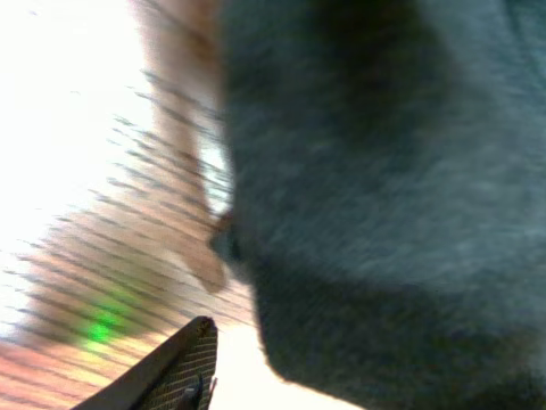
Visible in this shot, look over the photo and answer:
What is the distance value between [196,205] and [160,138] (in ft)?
0.058

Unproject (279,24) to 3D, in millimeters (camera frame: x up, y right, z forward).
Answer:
(30, 1, 61)

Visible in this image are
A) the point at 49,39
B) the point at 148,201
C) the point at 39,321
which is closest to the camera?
the point at 49,39

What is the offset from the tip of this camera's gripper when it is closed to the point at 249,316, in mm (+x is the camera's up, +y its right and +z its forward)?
(0, -15, 20)

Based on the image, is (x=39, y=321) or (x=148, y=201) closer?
(x=148, y=201)

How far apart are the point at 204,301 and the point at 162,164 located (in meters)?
0.046

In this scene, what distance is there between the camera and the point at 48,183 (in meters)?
0.082

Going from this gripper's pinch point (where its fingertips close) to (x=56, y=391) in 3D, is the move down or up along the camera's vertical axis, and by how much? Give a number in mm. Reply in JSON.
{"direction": "down", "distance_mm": 30}

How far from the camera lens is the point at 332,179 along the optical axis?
7.3cm

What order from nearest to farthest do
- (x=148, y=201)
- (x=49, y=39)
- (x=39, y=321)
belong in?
(x=49, y=39) < (x=148, y=201) < (x=39, y=321)

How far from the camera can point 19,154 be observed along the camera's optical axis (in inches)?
3.04

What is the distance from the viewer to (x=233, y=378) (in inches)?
5.41

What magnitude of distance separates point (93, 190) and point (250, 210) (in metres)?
0.034

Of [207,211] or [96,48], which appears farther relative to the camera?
[207,211]

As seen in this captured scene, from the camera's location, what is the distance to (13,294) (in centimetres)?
10.2

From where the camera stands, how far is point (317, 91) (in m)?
0.066

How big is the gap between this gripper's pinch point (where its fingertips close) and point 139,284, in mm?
46

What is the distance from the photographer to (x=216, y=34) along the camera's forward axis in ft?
0.209

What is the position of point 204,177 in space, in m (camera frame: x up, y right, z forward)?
(0.006, -0.015, 0.082)

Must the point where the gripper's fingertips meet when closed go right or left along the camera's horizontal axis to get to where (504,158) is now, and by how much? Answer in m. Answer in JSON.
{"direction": "right", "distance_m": 0.038}

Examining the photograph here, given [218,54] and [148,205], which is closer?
[218,54]

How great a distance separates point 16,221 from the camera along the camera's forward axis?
0.087 m

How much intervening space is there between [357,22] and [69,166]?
6.3cm

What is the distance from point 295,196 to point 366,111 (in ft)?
0.073

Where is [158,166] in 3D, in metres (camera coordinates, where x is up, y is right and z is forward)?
(0.008, -0.024, 0.080)

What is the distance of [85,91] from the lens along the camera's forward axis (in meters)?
0.070

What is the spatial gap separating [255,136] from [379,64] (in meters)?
0.027
